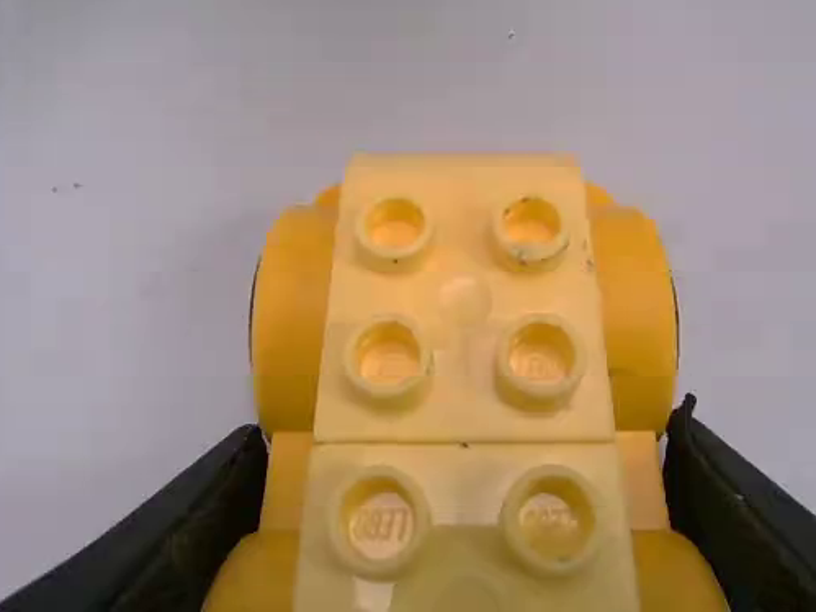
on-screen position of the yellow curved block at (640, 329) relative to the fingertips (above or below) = Above.
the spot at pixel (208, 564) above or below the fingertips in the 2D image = Below.
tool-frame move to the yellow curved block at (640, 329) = 2.2 cm right, 2.4 cm up and 0.1 cm back.
